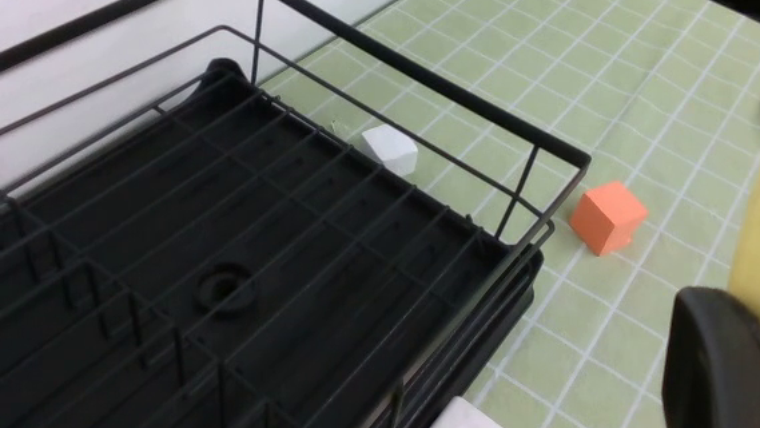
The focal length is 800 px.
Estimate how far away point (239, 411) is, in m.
0.444
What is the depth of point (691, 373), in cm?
10.1
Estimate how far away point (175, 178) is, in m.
0.570
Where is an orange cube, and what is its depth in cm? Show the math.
Location: (607, 216)
Endpoints: (584, 240), (631, 193)
Size in pixels = sqrt((631 - 584)^2 + (240 - 193)^2) = 66 px
True size: about 5.1 cm
Depth = focal length * true size / size in pixels = 800 * 5.1 / 66 = 61.8 cm
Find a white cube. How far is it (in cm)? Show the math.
Location: (390, 147)
Endpoints: (363, 131), (416, 163)
Size in pixels = sqrt((416 - 363)^2 + (163 - 131)^2) = 62 px
True size: about 4.8 cm
Depth = focal length * true size / size in pixels = 800 * 4.8 / 62 = 61.9 cm
